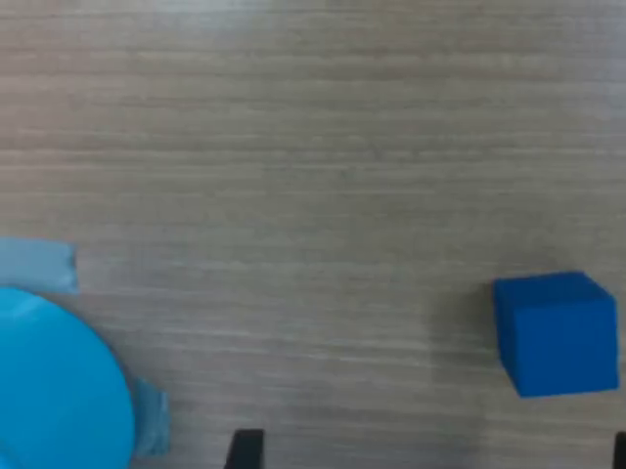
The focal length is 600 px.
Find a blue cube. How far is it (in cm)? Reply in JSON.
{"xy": [555, 318], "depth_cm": 15.5}
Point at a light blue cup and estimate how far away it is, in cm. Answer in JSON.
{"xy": [66, 403], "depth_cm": 15.0}
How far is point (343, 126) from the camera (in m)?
0.172
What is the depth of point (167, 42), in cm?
16.9
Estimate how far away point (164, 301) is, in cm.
18.5
